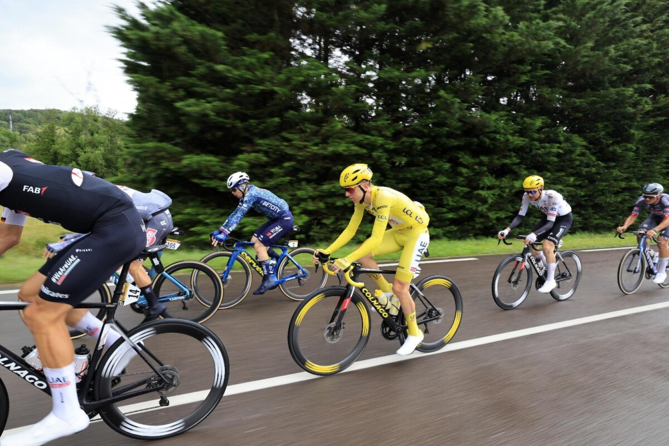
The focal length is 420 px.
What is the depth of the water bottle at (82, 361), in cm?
263.1
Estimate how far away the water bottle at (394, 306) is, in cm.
423.8
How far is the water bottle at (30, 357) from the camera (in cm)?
252.5
